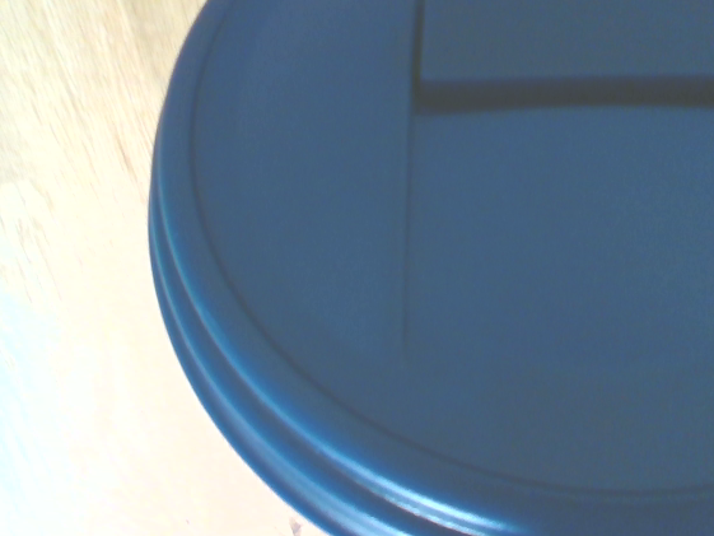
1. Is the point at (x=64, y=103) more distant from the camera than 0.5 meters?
no
